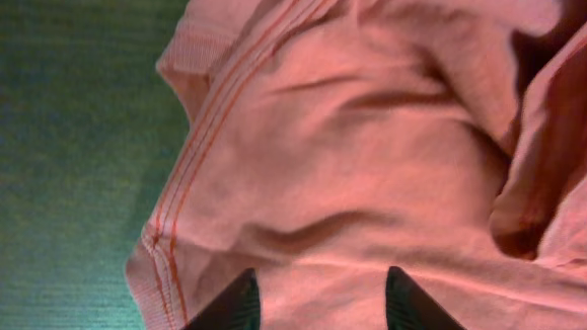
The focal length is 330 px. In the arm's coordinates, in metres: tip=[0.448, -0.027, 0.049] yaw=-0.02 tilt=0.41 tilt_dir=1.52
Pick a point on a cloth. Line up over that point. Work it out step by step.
Cloth: at (418, 139)
Going straight down, the gripper lands at: (321, 240)
Error right in the image ≈ 0.041 m
Error up in the image ≈ 0.045 m
Image right, in the arm's axes = (cos(yaw), sin(yaw)) = (cos(-0.02), sin(-0.02)) = (1.000, -0.020)
Image up, in the arm's axes = (-sin(yaw), cos(yaw)) = (0.020, 1.000)
Move = error right × image right + error up × image up = 0.041 × (1.000, -0.020) + 0.045 × (0.020, 1.000) = (0.042, 0.044) m
Goal = tip + move = (0.448, -0.027) + (0.042, 0.044) = (0.490, 0.017) m
Length of the move = √(0.042² + 0.044²) = 0.061 m
Lined up to begin with (within 0.02 m)? 0.061 ≥ 0.02, so no
